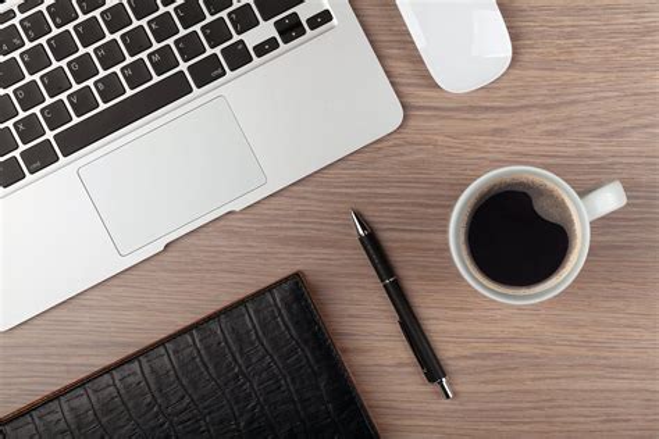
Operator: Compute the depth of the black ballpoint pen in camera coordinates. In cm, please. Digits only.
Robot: 73.2
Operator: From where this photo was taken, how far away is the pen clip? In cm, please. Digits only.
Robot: 73.9
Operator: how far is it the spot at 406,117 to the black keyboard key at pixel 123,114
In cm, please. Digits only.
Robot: 18.3
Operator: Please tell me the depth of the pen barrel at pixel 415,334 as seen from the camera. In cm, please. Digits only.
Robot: 73.6
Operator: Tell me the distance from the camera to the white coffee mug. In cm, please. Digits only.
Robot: 67.2
